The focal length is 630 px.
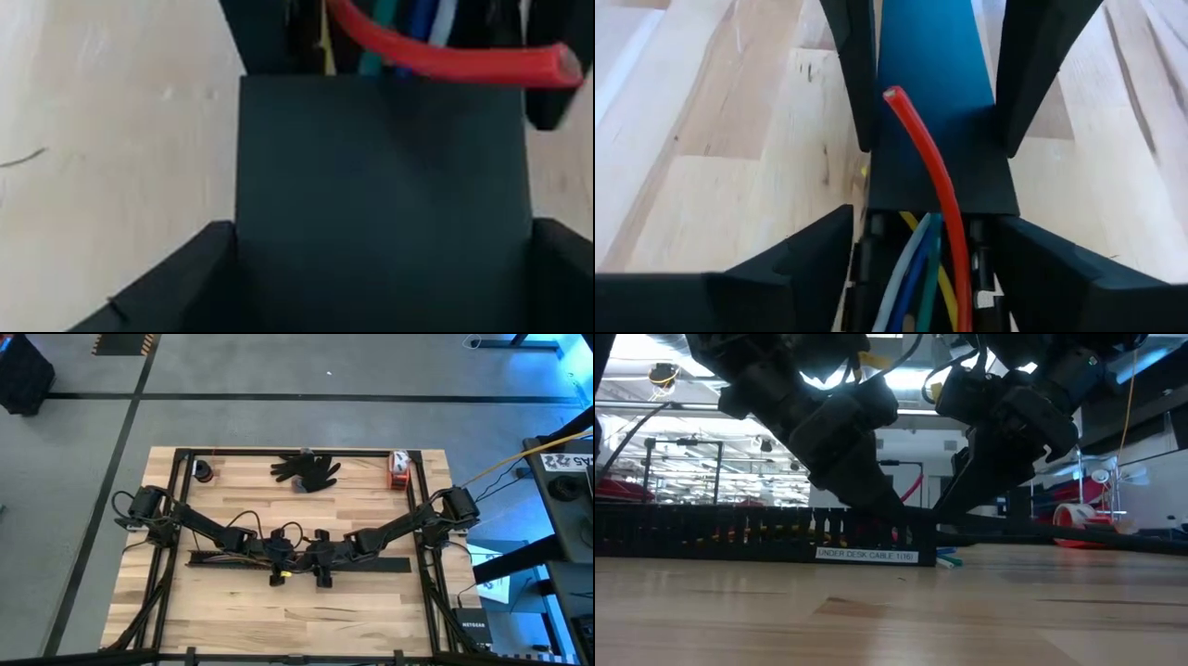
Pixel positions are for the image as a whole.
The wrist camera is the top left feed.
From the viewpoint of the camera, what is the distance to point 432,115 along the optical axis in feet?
0.334

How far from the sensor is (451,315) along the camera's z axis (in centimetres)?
9.2

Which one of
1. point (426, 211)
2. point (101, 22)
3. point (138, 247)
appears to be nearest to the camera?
point (426, 211)

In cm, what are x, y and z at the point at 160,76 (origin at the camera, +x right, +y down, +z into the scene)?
(-3.4, -2.3, 16.0)

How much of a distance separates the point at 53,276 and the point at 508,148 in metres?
0.101

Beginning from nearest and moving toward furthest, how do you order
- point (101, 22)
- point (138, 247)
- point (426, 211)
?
point (426, 211), point (138, 247), point (101, 22)

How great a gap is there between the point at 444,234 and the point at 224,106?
7.7 centimetres

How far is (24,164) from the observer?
153mm

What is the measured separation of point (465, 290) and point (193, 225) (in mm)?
70

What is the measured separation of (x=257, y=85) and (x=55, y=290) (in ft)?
0.229

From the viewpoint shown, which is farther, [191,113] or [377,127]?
[191,113]

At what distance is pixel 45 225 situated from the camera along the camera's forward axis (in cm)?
14.6

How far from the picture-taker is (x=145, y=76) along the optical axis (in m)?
0.161

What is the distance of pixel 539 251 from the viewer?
9.4 cm

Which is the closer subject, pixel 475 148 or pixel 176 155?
pixel 475 148

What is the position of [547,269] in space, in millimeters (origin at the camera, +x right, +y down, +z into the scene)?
(37, 15, 91)

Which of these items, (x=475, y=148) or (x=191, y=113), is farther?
(x=191, y=113)

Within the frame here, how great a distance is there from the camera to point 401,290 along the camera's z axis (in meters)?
0.093

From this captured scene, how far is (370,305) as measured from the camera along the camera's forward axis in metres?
0.093

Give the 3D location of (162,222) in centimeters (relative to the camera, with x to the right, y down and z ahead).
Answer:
(-3.0, 1.3, 14.5)

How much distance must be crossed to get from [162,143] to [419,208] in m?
0.076

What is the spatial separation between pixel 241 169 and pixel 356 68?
28 mm

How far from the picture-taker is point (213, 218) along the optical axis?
0.145 metres
